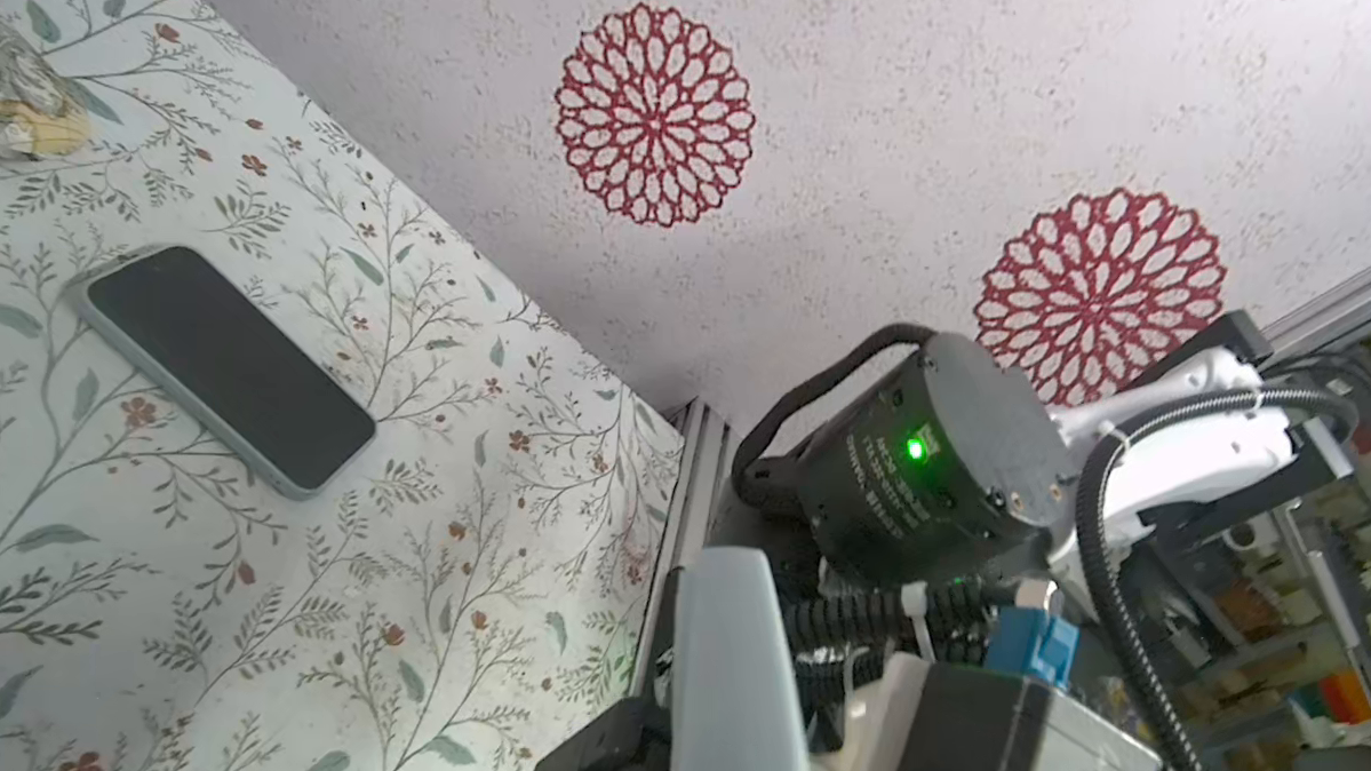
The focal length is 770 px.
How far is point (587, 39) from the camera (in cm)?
61.6
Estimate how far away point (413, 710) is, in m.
0.408
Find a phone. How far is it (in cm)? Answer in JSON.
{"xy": [162, 304], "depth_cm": 41.2}
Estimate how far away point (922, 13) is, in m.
0.577
